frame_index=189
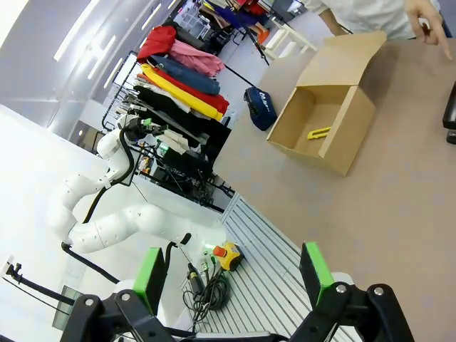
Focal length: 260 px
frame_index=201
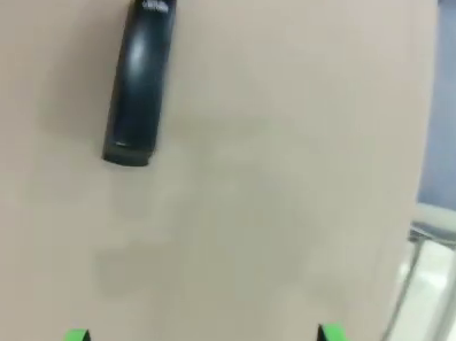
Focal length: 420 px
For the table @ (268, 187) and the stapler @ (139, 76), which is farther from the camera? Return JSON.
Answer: {"answer": "table"}
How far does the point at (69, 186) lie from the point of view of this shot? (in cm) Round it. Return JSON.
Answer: {"answer_cm": 28}
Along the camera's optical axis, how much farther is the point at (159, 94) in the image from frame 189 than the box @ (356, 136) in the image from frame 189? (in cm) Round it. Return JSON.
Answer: {"answer_cm": 140}
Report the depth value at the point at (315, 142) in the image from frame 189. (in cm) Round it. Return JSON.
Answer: {"answer_cm": 65}
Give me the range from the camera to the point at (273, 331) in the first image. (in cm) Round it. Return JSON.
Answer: {"answer_cm": 64}
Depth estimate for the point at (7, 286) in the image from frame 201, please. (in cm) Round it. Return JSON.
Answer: {"answer_cm": 26}
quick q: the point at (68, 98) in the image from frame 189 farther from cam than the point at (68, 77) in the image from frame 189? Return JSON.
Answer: {"answer": true}
